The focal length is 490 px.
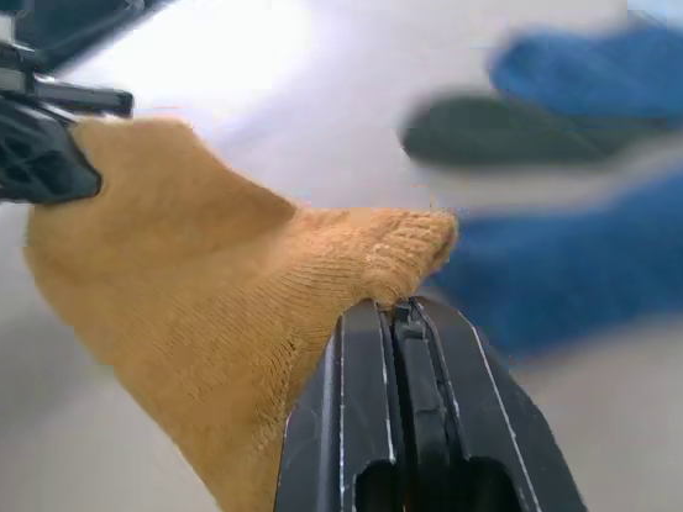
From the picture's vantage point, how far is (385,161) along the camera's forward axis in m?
0.30

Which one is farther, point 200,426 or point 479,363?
point 200,426

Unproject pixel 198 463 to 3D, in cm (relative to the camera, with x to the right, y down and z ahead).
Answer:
(-3.5, 5.1, 11.8)

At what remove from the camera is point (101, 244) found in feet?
0.54

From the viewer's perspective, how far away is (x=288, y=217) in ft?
0.49

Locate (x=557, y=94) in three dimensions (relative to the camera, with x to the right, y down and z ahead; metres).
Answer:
(0.118, -0.089, 0.266)

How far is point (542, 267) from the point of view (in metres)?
0.21

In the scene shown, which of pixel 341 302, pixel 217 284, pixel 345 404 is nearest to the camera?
pixel 345 404

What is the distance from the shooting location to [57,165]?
16.5cm

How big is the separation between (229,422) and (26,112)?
134mm

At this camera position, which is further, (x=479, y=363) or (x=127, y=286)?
(x=127, y=286)

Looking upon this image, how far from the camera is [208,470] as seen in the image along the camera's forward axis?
0.12 metres

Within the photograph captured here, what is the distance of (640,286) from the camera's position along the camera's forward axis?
199 millimetres

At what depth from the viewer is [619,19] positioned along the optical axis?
308mm

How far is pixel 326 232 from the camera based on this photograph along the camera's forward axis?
126 millimetres

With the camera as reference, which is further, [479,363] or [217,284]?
[217,284]

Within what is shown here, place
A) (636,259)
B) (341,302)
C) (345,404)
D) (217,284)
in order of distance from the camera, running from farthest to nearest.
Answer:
(636,259) → (217,284) → (341,302) → (345,404)

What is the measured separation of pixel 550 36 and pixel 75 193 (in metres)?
0.27

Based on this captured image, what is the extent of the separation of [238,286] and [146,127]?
73 millimetres

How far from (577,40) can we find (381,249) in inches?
9.94

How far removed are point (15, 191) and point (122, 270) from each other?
0.172ft

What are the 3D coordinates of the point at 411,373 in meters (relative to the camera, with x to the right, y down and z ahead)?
(0.010, 0.016, 0.067)

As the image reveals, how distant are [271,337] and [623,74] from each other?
25.2cm
